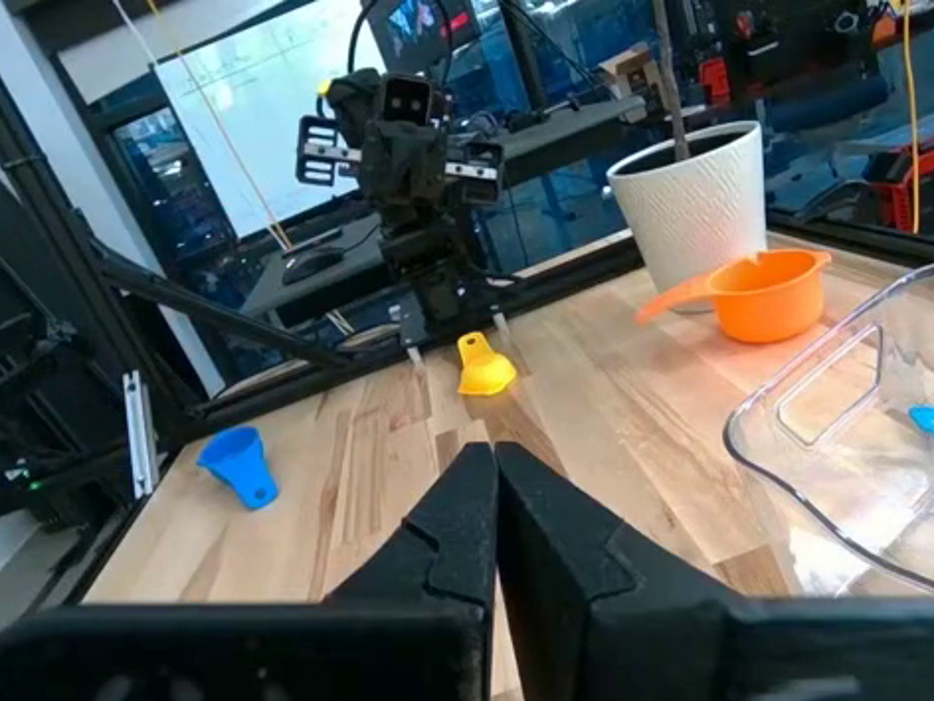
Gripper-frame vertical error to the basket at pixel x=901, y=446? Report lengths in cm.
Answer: 11.0 down
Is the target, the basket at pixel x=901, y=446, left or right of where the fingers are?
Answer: right
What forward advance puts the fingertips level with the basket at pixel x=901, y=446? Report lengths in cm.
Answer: 20.8
